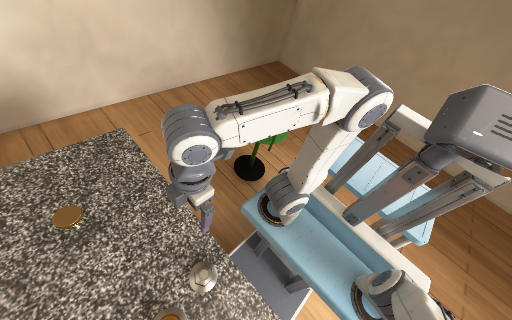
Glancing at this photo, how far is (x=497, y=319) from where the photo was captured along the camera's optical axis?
1.758 m

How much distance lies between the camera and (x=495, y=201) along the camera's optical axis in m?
2.742

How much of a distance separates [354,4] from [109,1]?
2968mm

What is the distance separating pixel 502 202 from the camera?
2.697 metres

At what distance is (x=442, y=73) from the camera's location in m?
2.537

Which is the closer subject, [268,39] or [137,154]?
[137,154]

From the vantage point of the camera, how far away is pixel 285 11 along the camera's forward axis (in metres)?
3.292

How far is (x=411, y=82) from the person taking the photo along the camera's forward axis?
278.5cm

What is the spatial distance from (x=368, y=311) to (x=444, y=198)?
0.357 metres

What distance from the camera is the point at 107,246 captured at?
2.045 ft

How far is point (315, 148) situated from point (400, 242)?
0.625 metres

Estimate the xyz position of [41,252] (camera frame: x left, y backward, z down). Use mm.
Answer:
(613, -578, 265)

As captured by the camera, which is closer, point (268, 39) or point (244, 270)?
point (244, 270)

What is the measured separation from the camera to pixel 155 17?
2036 mm

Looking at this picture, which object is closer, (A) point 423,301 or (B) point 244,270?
(A) point 423,301

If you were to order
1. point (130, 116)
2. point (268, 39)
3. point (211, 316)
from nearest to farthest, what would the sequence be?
point (211, 316)
point (130, 116)
point (268, 39)

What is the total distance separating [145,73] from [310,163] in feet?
8.367

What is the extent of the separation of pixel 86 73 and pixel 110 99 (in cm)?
35.1

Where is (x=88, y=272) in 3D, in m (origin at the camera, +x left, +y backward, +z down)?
(0.476, -0.574, 0.320)

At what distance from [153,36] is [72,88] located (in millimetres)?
938

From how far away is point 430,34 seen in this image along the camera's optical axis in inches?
96.70

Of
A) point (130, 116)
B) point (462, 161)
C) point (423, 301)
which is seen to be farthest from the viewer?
point (130, 116)

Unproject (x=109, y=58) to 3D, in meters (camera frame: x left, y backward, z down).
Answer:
(1.441, -1.988, -0.998)
